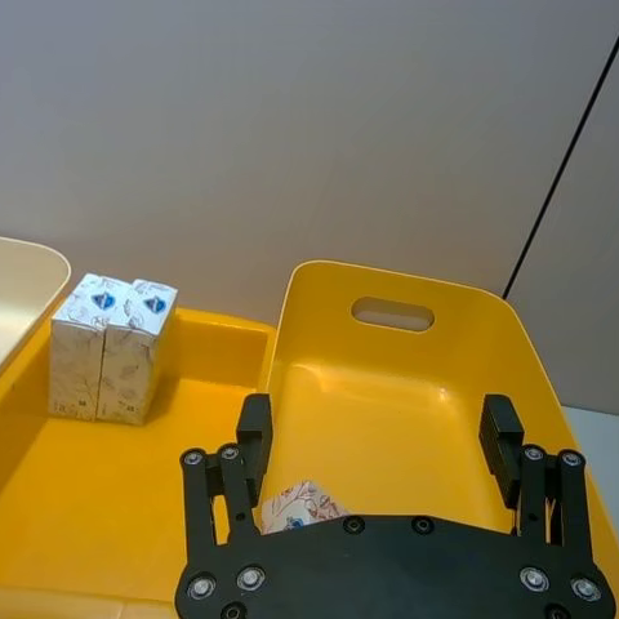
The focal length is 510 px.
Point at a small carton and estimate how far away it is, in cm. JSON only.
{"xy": [139, 325], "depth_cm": 35.4}
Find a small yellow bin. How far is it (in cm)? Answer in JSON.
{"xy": [377, 402], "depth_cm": 49.1}
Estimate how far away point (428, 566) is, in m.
0.110
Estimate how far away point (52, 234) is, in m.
0.448
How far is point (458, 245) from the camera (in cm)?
44.4
